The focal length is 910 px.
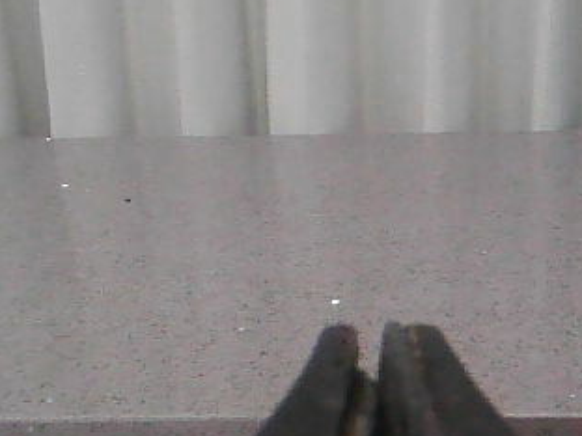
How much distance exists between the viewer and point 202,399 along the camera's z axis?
57.6cm

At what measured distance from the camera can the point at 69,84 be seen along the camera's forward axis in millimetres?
1163

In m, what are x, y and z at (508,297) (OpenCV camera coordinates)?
(0.162, 0.060, 0.675)

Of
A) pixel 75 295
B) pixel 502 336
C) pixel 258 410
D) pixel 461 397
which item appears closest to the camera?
pixel 461 397

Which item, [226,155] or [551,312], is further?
[226,155]

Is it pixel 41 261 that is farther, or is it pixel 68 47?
pixel 68 47

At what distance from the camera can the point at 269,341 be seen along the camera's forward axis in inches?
25.14

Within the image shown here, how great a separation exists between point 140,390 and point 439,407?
0.515 metres

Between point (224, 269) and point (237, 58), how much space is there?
45.7cm

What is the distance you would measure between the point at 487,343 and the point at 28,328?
32.8 cm

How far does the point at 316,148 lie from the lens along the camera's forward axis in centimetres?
109.6

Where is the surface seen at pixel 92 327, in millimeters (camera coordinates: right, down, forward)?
(-141, 78, 679)

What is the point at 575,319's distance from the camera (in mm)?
635

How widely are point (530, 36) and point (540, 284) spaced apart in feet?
1.598

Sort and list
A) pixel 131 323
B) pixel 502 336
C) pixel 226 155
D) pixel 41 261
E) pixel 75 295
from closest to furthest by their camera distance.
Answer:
pixel 502 336 → pixel 131 323 → pixel 75 295 → pixel 41 261 → pixel 226 155

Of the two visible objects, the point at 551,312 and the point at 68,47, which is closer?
the point at 551,312

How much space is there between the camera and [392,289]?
704 mm

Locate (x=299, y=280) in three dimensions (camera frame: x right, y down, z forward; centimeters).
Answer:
(0.7, 4.9, 73.0)

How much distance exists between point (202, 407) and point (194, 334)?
0.098m

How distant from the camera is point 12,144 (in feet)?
3.853

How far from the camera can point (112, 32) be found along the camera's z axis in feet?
3.762

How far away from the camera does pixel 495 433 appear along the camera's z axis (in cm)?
9.0

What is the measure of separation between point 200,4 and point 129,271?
45.2cm
